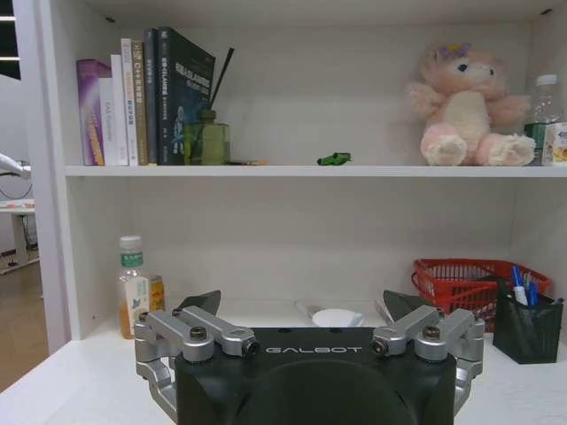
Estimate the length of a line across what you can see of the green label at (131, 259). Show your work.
Actual size: about 4.0 cm
Edges: (120, 261), (141, 259)
Size in the image = sqrt((141 - 120)^2 + (261 - 259)^2) = 21 px
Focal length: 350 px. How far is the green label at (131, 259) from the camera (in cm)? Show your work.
Depth = focal length * actual size / size in the image = 350 * 4.0 / 21 = 66.7 cm
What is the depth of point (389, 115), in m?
0.840
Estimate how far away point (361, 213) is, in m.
0.877
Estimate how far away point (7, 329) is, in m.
2.357
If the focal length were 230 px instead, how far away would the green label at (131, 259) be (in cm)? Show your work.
Depth = focal length * actual size / size in the image = 230 * 4.0 / 21 = 43.8 cm
